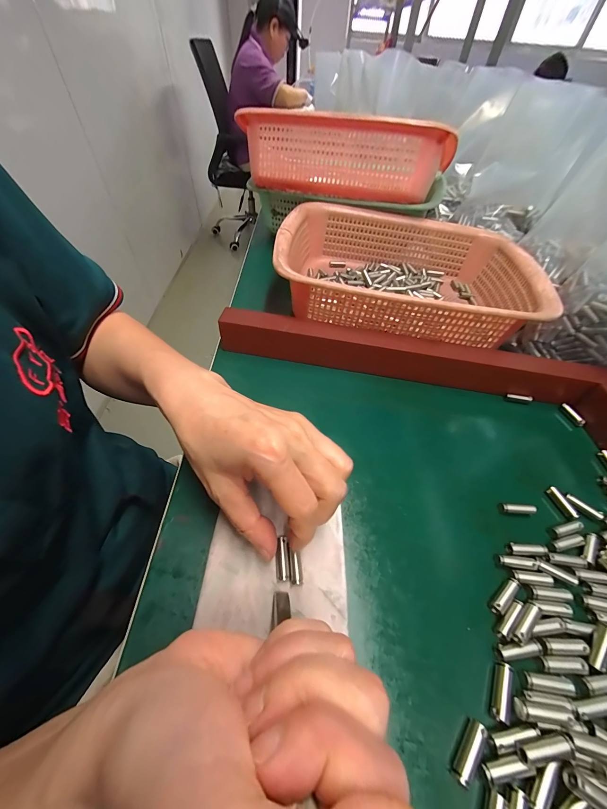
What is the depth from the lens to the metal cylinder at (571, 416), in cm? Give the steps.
Opposite edges: (561, 404), (584, 426)
True span across the view ≈ 3.1 cm
Apparent span = √((584 - 561)² + (426 - 404)²) = 32 px
Focal length ≈ 290 px
Depth = focal length × true span / apparent span = 290 × 3.1 / 32 = 28.1 cm
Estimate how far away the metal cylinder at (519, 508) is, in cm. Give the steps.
Opposite edges: (501, 508), (537, 510)
True span across the view ≈ 2.7 cm
Apparent span = √((537 - 501)² + (510 - 508)²) = 36 px
Depth = focal length × true span / apparent span = 290 × 2.7 / 36 = 21.8 cm
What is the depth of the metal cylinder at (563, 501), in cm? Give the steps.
Opposite edges: (549, 487), (575, 519)
True span across the view ≈ 3.2 cm
Apparent span = √((575 - 549)² + (519 - 487)²) = 41 px
Depth = focal length × true span / apparent span = 290 × 3.2 / 41 = 22.6 cm
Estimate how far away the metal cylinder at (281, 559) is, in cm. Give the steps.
Opposite edges: (281, 536), (283, 582)
True span across the view ≈ 2.9 cm
Apparent span = √((283 - 281)² + (582 - 536)²) = 46 px
Depth = focal length × true span / apparent span = 290 × 2.9 / 46 = 18.3 cm
